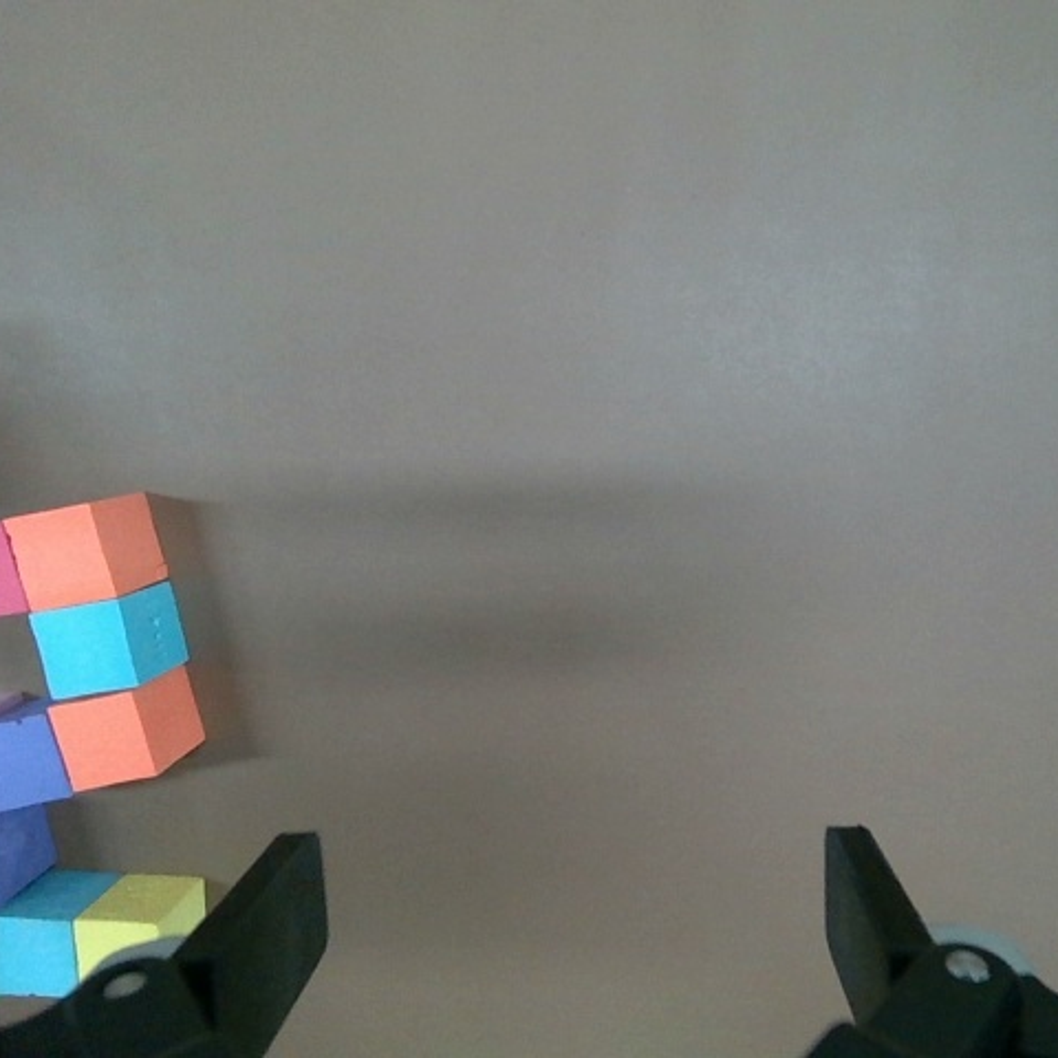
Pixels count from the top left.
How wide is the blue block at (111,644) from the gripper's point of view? 5.7 cm
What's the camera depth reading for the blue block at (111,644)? 53.8 cm
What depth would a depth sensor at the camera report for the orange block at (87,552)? 53.1 cm
